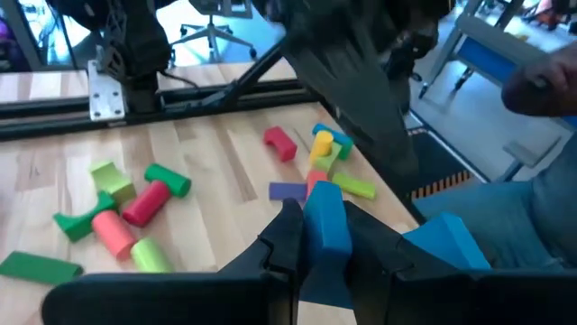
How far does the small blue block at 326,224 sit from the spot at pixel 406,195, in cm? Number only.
47.4
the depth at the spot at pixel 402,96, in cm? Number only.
21.8
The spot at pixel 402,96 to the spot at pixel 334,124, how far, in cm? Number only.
41.0
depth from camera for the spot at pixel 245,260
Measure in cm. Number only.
6.3
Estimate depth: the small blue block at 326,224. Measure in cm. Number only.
8.7
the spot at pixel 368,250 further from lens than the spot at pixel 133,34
no
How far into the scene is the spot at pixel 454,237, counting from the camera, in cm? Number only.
9.7
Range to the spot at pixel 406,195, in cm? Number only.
51.8
